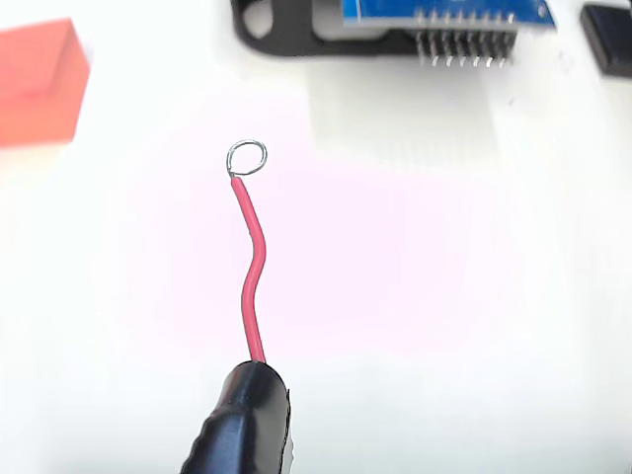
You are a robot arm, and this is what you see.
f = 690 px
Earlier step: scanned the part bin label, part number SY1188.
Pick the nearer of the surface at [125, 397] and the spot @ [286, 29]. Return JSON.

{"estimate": "surface at [125, 397]"}

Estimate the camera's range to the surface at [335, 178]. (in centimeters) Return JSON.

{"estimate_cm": 30.6}

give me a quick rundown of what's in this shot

A red insulated wire with a bare looped end sticks out of a black sleeve-like holder over a white surface, with a blue pin-header board on a black part, an orange-red item and a dark object near the edges.

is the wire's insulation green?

No, it's red.

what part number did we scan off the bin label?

The scanned part number was SY1188.

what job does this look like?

Looks like wire handling or electronics assembly.

